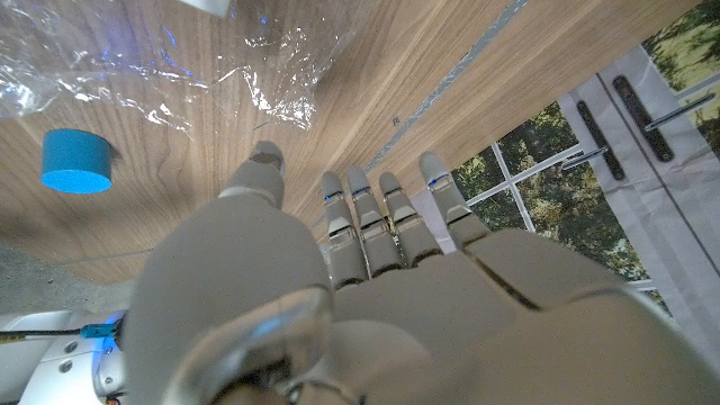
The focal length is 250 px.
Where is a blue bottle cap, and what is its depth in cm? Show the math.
Location: (77, 160)
Edges: (76, 193), (79, 129)
Apparent span = sqrt((79 - 76)^2 + (193 - 129)^2) = 64 px
Physical span ≈ 5.0 cm
Depth = focal length * physical span / apparent span = 250 * 5.0 / 64 = 19.5 cm
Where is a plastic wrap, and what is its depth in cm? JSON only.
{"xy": [134, 68], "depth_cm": 17.4}
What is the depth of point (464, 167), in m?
0.57
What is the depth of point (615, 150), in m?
0.36
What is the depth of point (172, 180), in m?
0.30
